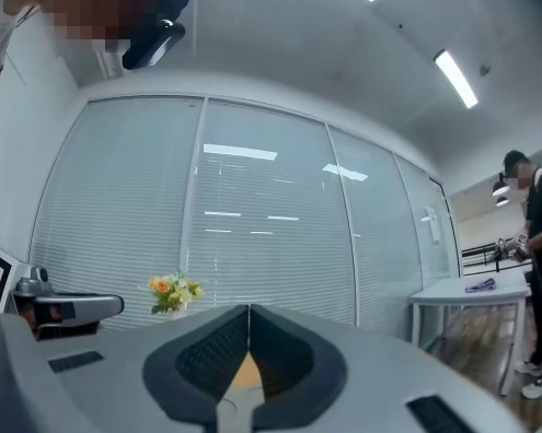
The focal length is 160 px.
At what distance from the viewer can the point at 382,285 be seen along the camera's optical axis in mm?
1073

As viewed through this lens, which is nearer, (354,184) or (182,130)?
(182,130)

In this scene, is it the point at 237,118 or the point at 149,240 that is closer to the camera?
the point at 149,240

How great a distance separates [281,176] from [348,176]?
1.942ft

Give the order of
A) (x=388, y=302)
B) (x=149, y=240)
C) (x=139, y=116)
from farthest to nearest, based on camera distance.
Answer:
(x=388, y=302) → (x=139, y=116) → (x=149, y=240)

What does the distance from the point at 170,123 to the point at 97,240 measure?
2.798 ft

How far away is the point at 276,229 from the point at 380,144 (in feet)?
5.31

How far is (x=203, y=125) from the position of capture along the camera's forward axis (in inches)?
38.43

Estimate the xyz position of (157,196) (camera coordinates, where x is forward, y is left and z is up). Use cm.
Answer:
(75.3, 60.0, 11.5)

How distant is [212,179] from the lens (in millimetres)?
884

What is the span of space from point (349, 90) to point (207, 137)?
2112 mm

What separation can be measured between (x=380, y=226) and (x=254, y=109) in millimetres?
1348

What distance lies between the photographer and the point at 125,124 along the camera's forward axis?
797mm

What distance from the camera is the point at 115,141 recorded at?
743 millimetres

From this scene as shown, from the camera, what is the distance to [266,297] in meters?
0.79

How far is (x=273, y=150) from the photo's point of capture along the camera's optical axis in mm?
1088

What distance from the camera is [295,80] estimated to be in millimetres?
1511

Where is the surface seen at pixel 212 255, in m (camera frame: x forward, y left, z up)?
(0.766, 0.284, -0.192)

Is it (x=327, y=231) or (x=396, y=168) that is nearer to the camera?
(x=327, y=231)

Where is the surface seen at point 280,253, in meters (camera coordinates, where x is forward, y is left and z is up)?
(0.889, -0.056, -0.199)

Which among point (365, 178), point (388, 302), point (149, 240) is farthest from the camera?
point (365, 178)

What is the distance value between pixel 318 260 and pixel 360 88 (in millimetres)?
2577

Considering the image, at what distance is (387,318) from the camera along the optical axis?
1.01 meters
